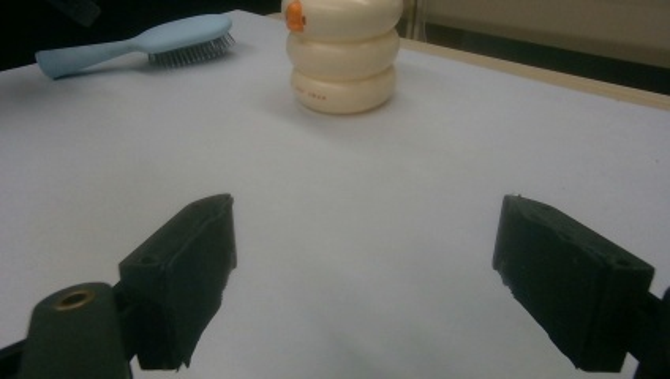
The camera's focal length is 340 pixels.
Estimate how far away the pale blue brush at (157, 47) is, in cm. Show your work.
Real span ≈ 21.1 cm
Endpoints: (44, 73), (227, 32)
Span in pixels = √((227 - 44)² + (73 - 32)²) = 188 px
Depth = focal length · real span / span in pixels = 340 · 21.1 / 188 = 38.2 cm
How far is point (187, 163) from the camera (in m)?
0.270
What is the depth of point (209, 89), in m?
0.370
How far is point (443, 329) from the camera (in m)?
0.164
